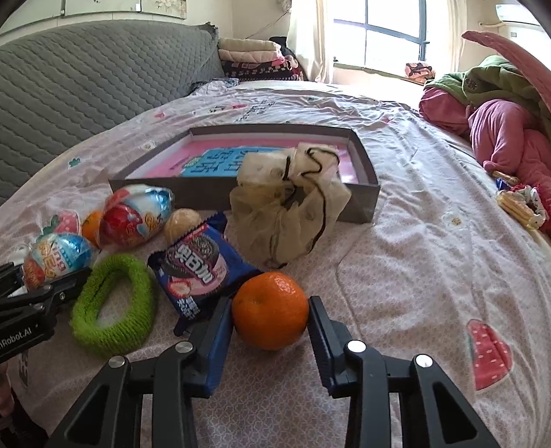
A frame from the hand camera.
Depth check: which is nearer the camera, the point at (431, 271) or the point at (194, 58)?

point at (431, 271)

farther from camera: the point at (462, 268) or the point at (98, 140)?

point at (98, 140)

Does the camera see the point at (434, 183) from a shorter distance than the point at (417, 80)? True or false?

true

I'd like the distance from the camera to the point at (251, 308). I need it in inches. Digits only.

3.8

